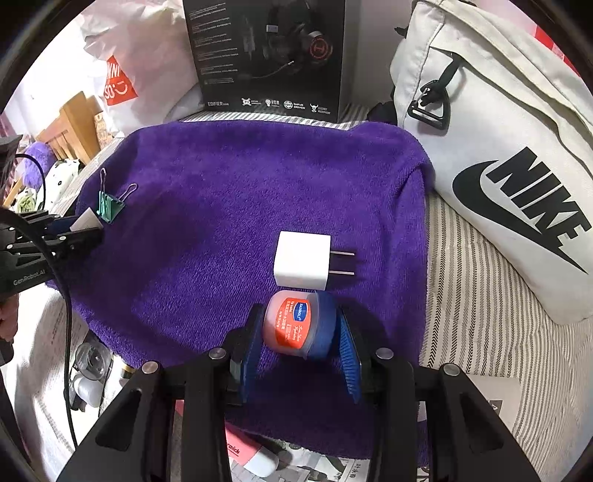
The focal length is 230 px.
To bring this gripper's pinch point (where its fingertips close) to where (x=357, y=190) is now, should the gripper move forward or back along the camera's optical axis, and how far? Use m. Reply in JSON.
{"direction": "forward", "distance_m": 0.046}

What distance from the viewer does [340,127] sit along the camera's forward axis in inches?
9.72

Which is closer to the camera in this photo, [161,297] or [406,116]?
[161,297]

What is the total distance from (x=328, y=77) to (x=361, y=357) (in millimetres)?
266

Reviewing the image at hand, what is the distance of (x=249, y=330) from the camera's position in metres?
0.09

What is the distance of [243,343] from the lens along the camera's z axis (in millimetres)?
81

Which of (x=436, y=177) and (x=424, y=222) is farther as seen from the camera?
(x=436, y=177)

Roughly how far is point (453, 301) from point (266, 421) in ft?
0.46

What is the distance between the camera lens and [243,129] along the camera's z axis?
18.8 cm

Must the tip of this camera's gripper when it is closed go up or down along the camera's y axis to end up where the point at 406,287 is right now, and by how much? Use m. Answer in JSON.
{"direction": "up", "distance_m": 0.018}

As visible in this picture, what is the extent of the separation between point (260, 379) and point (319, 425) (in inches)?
1.59

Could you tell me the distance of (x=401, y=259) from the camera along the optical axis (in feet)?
0.40

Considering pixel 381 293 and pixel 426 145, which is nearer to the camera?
pixel 381 293

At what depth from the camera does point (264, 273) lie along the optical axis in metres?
0.14

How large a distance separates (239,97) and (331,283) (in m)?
0.28

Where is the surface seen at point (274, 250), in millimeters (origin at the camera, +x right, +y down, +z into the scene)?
(-18, -1, 150)

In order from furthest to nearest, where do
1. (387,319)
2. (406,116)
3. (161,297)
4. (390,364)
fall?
(406,116) > (161,297) > (387,319) > (390,364)

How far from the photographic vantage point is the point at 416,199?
133 mm

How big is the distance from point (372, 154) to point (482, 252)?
12.7 centimetres

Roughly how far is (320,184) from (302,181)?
1.5 cm

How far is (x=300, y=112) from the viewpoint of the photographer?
9.95 inches

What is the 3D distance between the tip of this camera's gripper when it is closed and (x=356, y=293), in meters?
0.03

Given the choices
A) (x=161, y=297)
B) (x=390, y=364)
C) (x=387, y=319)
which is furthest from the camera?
(x=161, y=297)

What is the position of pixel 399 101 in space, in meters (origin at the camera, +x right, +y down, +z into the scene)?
(0.087, -0.133, 0.156)

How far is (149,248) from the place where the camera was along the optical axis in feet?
0.50

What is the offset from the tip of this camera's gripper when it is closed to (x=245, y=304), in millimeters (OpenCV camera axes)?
(-34, -5, 1)

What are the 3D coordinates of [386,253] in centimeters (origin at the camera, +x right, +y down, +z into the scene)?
(5.5, 0.1, 14.1)
